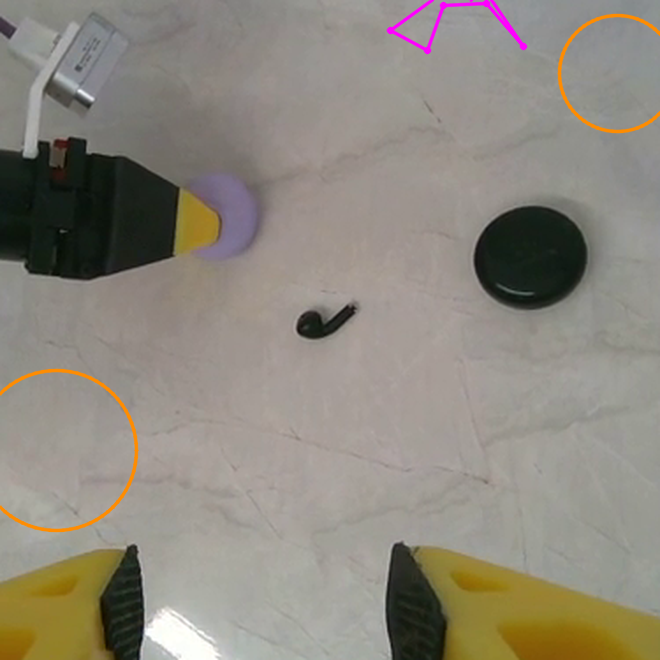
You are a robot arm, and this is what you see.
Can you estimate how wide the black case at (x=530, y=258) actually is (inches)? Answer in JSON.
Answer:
{"result_in": 1.9}
